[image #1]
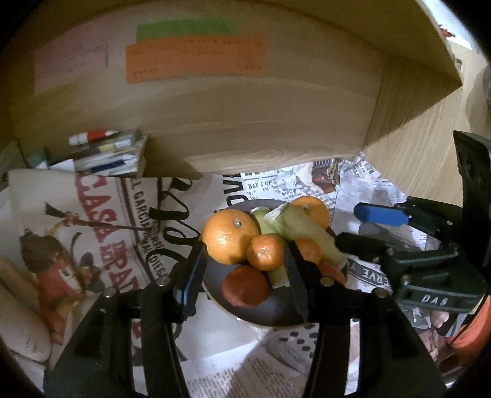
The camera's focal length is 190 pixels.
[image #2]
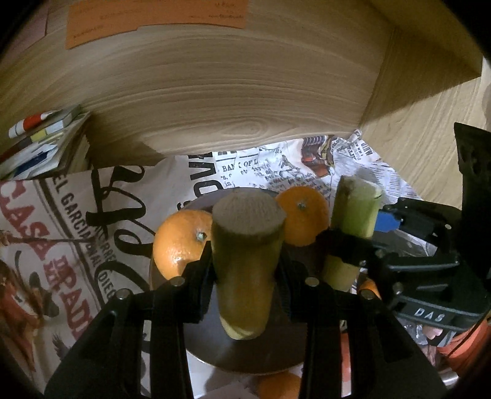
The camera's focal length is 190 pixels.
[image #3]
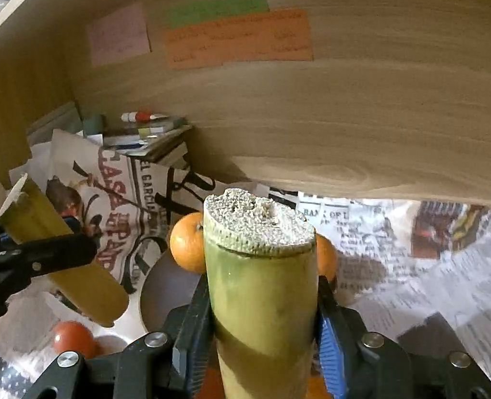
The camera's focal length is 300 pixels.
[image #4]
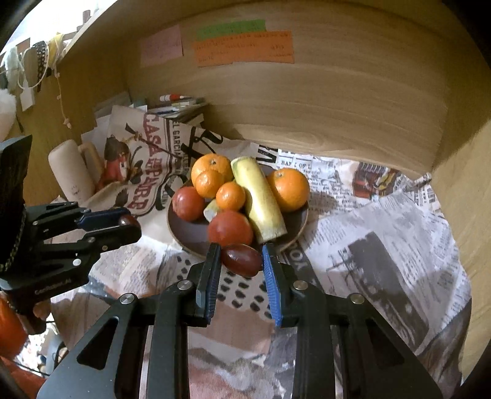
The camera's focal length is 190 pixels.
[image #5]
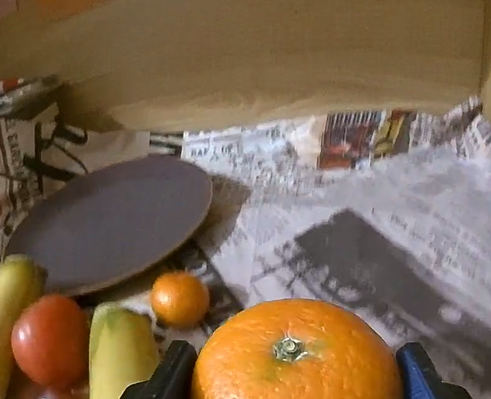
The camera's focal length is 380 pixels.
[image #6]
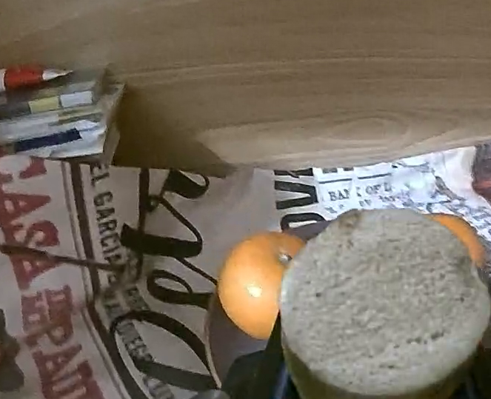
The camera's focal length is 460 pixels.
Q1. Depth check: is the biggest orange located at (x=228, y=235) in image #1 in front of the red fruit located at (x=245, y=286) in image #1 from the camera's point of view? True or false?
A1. false

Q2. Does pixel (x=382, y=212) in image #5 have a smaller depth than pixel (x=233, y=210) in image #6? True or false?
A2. true

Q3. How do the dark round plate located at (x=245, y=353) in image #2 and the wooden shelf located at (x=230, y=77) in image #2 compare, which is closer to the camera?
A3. the dark round plate

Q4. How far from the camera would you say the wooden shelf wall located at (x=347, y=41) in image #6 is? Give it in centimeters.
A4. 35.0 cm

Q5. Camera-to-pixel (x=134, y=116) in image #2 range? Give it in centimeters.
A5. 18.2 cm

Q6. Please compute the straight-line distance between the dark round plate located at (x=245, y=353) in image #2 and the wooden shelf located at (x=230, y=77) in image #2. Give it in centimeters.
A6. 28.8 cm

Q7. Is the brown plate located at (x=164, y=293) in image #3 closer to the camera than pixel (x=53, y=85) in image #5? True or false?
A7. true

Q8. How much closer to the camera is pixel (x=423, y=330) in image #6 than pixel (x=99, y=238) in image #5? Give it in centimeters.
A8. 23.5 cm

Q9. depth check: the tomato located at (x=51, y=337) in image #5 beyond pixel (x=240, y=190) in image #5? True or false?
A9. false

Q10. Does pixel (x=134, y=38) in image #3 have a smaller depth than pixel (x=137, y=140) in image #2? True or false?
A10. false

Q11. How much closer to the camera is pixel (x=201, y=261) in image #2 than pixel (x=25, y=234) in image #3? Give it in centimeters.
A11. 3.4 cm

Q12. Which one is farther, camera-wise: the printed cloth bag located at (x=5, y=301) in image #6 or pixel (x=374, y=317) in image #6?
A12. the printed cloth bag located at (x=5, y=301) in image #6

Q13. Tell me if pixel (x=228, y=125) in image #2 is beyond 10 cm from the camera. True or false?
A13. true

